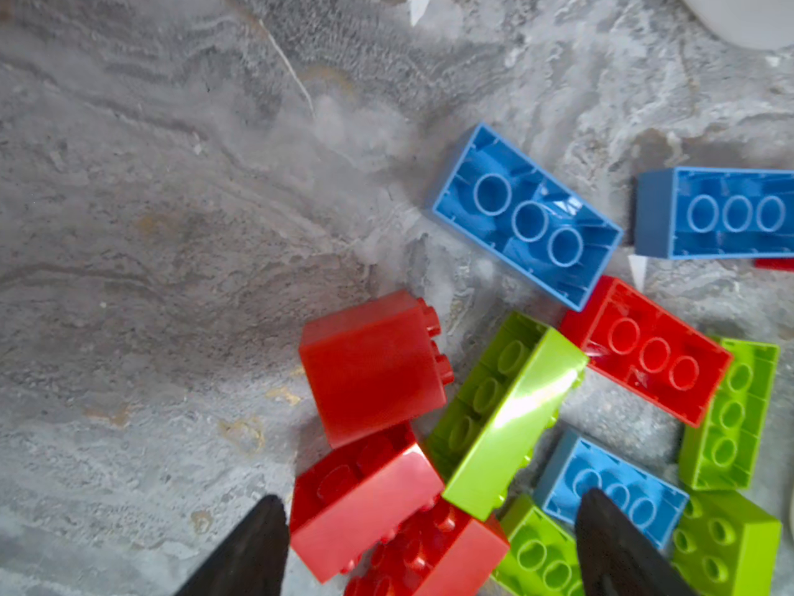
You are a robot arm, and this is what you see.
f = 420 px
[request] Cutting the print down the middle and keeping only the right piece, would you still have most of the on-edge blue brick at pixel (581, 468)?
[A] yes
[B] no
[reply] [A]
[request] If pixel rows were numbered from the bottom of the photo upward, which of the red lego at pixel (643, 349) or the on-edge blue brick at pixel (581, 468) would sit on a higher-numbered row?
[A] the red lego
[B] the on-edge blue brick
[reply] [A]
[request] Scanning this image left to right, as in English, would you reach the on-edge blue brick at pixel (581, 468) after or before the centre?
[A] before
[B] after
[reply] [B]
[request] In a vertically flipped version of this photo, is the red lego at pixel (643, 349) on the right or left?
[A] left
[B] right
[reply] [B]
